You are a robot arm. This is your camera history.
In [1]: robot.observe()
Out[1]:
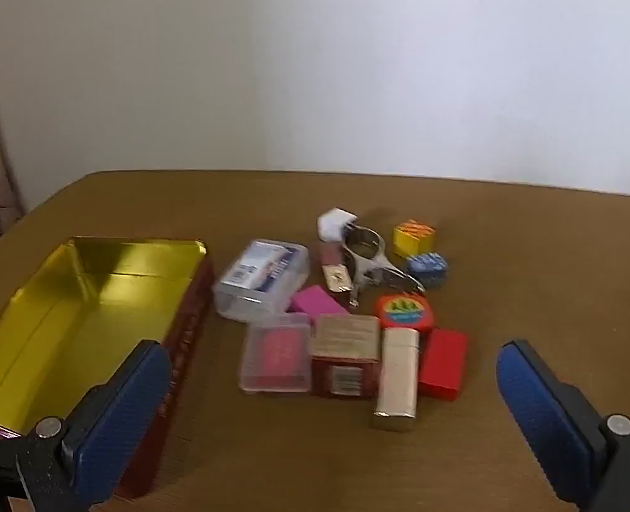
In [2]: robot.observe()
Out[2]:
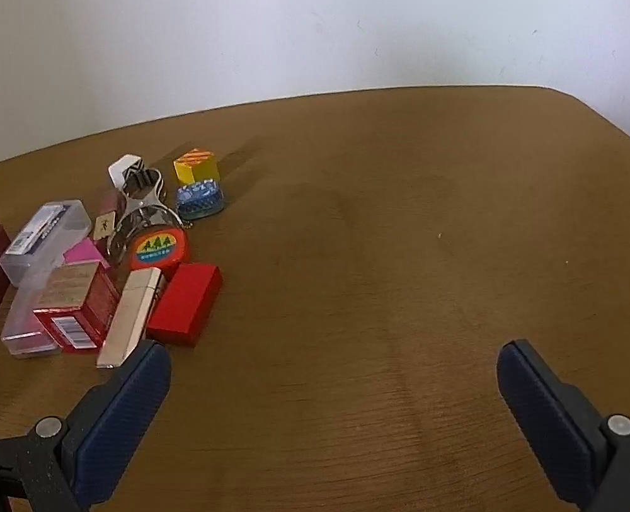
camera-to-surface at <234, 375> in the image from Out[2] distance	21 cm
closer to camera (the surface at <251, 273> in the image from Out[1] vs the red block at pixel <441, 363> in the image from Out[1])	The red block at pixel <441, 363> in the image from Out[1]
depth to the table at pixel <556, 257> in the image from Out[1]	38 cm
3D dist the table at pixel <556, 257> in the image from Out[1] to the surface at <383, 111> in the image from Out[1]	30 cm
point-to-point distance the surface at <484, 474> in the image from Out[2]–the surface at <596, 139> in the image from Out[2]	42 cm
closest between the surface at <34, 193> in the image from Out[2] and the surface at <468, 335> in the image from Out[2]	The surface at <468, 335> in the image from Out[2]
